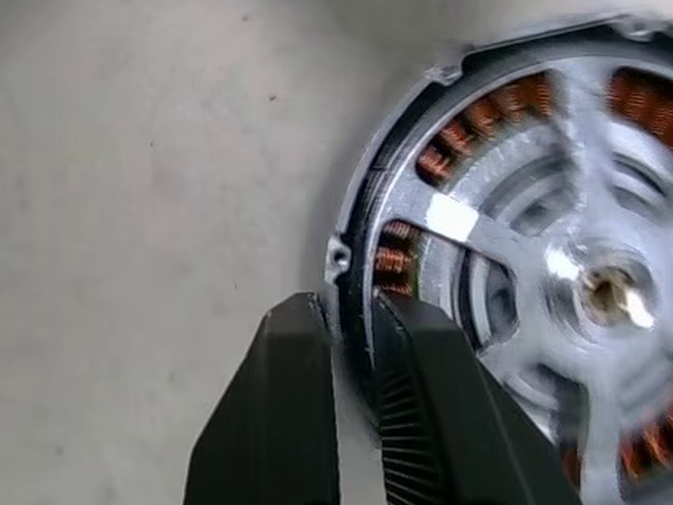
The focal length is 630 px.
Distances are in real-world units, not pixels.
From point 451,146, how far is point 521,376?
Answer:
4.2 centimetres
From point 55,242, how far is point 584,53?
Answer:
10.0 centimetres
From point 501,115, how far is point 259,453?
Answer:
7.8 centimetres
